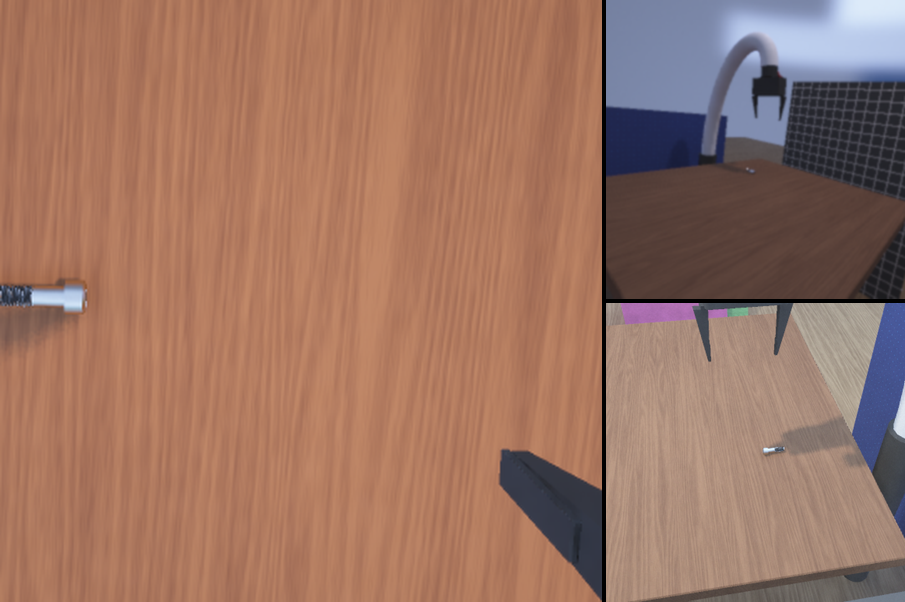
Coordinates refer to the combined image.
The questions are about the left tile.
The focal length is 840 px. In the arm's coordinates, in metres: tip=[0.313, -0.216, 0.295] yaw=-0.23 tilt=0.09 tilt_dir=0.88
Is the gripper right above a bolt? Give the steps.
Bolt: at (40, 297)
Going straight down, the gripper lands at: (171, 307)
Offset right in the picture ≈ -0.058 m
Offset up in the picture ≈ 0.007 m
Picture right, in the arm's axes = (cos(yaw), sin(yaw)) = (cos(-0.23), sin(-0.23)) = (0.974, -0.228)
Picture up, in the arm's axes = (-sin(yaw), cos(yaw)) = (0.228, 0.974)
Move = offset right × picture right + offset up × picture up = -0.058 × (0.974, -0.228) + 0.007 × (0.228, 0.974) = (-0.055, 0.020) m
Target = tip + move = (0.313, -0.216) + (-0.055, 0.020) = (0.258, -0.196) m
Length of the move = √((-0.055)² + 0.020²) = 0.059 m
Lined up (within 0.02 m)? 0.059 ≥ 0.02, so no
